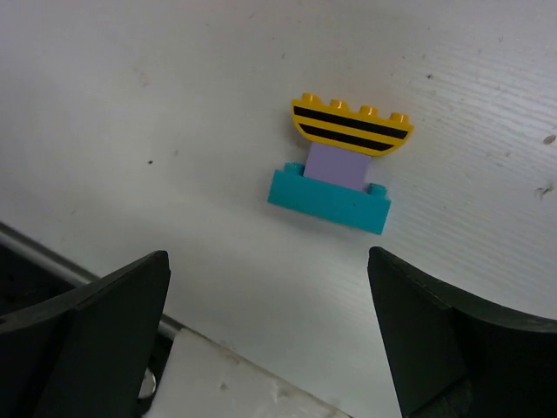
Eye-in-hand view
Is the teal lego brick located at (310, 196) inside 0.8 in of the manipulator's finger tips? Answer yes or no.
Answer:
No
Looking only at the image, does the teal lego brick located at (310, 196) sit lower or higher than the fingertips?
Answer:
Higher
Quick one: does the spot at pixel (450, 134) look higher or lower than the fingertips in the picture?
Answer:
Higher
